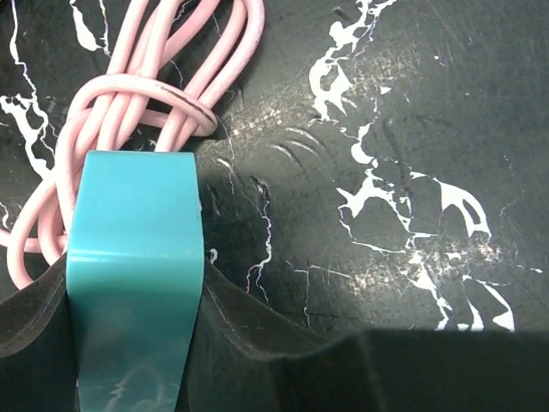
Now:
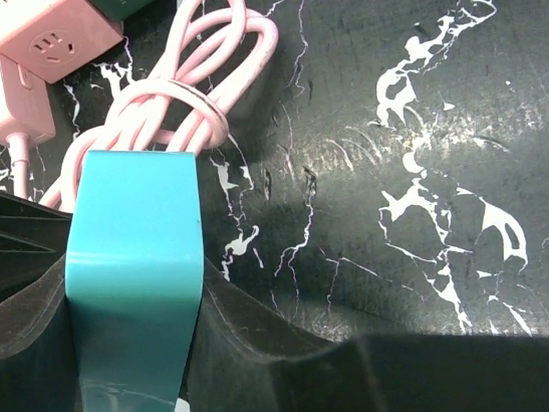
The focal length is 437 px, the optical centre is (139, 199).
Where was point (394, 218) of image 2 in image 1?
[355, 214]
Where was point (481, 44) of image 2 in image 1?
[403, 22]
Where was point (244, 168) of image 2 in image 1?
hidden
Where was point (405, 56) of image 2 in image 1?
[332, 44]
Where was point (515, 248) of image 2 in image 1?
[477, 223]
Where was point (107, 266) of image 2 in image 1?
moved
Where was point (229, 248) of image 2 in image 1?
hidden
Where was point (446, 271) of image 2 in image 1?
[416, 259]
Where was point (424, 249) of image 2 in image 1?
[390, 241]
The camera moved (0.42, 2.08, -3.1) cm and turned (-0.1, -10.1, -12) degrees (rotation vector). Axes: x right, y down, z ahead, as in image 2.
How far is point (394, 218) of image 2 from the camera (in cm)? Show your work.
Match in image 1: (355, 214)
Lens distortion: small
With the camera's turn undone = (355, 214) rotated by (0.1, 10.1, 12) degrees = (451, 273)
Parallax in x = 451 - 394 = 57 px
Pixels from centre = 451 - 139 = 312 px
Depth = (focal length × move right - pixels from centre × move ahead) / parallax = (437 × 0.42 - 312 × (-3.1)) / 57 = (183.54 - (-967.2)) / 57 = 1150.74 / 57 = 20.2 cm
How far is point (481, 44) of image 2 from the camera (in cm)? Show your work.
Match in image 1: (403, 22)
Lens distortion: small
With the camera's turn undone = (403, 22) rotated by (0.1, 10.1, 12) degrees = (560, 71)
Parallax in x = 560 - 481 = 79 px
Pixels from centre = 560 - 139 = 421 px
Depth = (focal length × move right - pixels from centre × move ahead) / parallax = (437 × 0.42 - 421 × (-3.1)) / 79 = (183.54 - (-1305.1)) / 79 = 1488.64 / 79 = 18.8 cm
